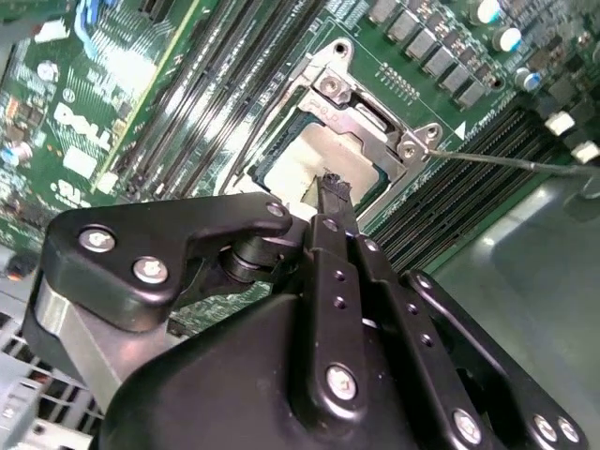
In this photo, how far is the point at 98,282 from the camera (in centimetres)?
6.5

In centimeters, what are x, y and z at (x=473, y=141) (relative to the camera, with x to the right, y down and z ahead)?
(8.1, -3.8, 17.2)

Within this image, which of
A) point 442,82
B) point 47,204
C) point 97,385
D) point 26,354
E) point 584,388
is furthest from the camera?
point 26,354

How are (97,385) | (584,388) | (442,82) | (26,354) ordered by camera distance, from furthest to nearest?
(26,354) → (442,82) → (584,388) → (97,385)

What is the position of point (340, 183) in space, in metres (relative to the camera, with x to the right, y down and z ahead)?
(0.018, -0.017, 0.163)

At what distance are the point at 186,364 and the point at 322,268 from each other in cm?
4.2

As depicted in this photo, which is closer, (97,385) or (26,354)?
(97,385)

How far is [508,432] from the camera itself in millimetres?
81

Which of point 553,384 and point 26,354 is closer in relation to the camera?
point 553,384

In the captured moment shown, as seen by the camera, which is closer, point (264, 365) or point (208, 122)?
point (264, 365)

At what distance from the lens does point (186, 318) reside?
0.23 m

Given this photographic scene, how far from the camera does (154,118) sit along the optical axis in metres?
0.16

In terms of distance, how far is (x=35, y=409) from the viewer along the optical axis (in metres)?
0.21

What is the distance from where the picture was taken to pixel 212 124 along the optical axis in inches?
6.52

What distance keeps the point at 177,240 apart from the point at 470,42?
14.2cm

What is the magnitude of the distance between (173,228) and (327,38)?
4.23 inches

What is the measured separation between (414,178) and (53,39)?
0.17 m

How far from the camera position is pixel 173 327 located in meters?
0.23

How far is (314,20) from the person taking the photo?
0.14 metres

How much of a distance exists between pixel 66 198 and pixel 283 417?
17.9 cm

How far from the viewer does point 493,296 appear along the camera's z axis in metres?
0.18

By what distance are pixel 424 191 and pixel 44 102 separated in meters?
0.18

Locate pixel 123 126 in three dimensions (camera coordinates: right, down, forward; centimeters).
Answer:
(-8.0, -4.4, 16.8)
